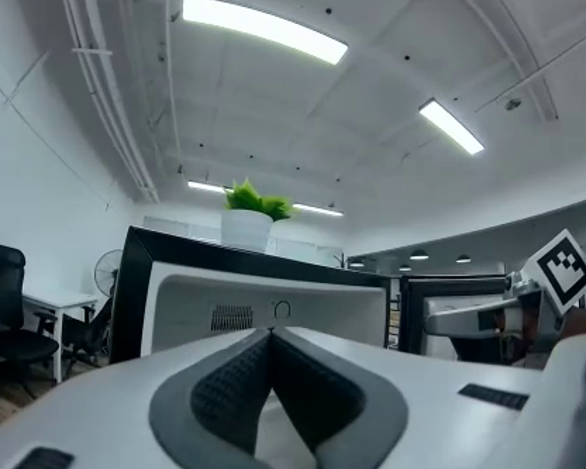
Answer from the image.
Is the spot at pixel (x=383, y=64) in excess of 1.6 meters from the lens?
Yes.
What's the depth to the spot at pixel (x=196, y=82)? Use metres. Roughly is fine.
About 2.3 meters.
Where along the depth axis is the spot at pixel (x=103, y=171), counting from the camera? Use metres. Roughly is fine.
About 2.4 meters.
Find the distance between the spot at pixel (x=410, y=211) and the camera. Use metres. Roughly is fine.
About 4.4 meters.
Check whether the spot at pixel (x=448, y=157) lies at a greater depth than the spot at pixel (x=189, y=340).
Yes.
